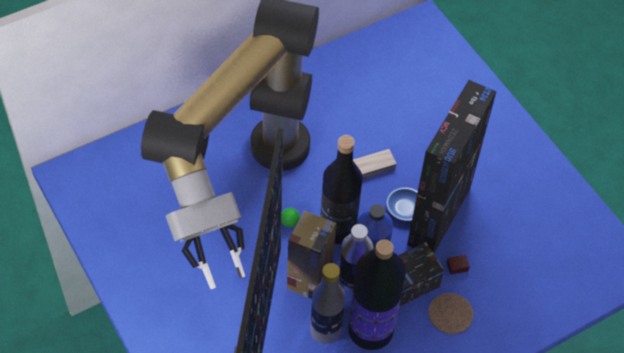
Query: Distance between the ball at [290, 217] and the bottle at [342, 190] please
Result: I get 0.19 meters.
Query: Can you tell how far the bottle at [342, 190] is from the camera?
Result: Roughly 2.11 meters.
Query: Could you figure out which of the coaster at [450, 313] and pixel [312, 65] is farther away?
Result: Pixel [312, 65] lies farther out.
Query: What distance is the block at [376, 163] from the camera at?
Result: Its depth is about 2.36 meters.
Query: Report the depth value at pixel [514, 215].
Result: 2.33 meters.
Query: What depth does the camera see pixel [221, 228] at?
Result: It's roughly 2.12 meters from the lens.
